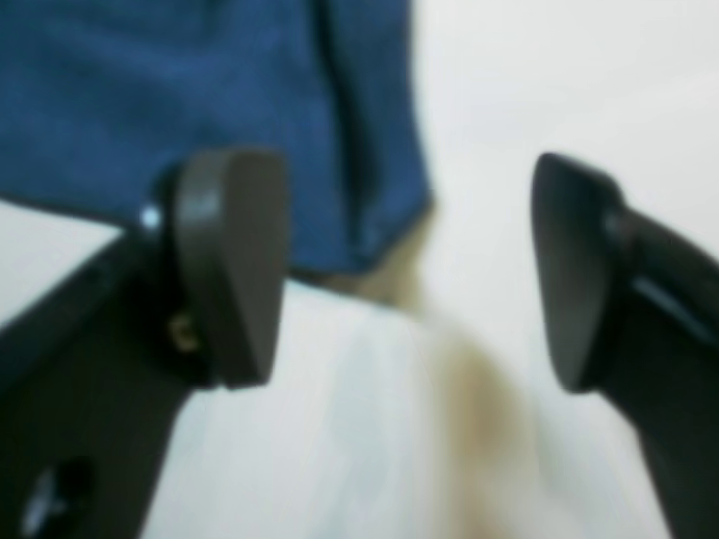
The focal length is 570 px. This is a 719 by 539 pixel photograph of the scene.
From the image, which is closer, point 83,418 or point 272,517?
point 83,418

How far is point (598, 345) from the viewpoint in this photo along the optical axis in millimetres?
83

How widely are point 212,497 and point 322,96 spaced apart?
13.5 cm

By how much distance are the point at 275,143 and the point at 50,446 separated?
5.45 inches

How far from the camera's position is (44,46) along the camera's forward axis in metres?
0.20

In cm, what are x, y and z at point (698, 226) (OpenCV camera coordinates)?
(10.7, -1.4, 17.0)

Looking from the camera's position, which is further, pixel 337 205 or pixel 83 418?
pixel 337 205

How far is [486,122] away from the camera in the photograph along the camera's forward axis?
0.582 feet

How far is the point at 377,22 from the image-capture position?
0.602ft

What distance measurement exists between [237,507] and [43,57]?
0.16m

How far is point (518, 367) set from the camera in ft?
0.58

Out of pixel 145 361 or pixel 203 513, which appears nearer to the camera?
pixel 145 361

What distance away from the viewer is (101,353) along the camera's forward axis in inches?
2.85

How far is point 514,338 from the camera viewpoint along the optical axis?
0.18m

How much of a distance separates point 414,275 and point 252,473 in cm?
8.2

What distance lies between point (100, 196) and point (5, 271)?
1.58 inches

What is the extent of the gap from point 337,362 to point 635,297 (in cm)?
12.1

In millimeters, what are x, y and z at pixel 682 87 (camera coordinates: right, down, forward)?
(103, -58, 169)

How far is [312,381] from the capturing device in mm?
187

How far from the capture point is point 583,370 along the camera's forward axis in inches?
3.44

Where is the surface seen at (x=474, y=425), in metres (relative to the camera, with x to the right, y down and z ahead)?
(0.037, 0.049, 0.181)
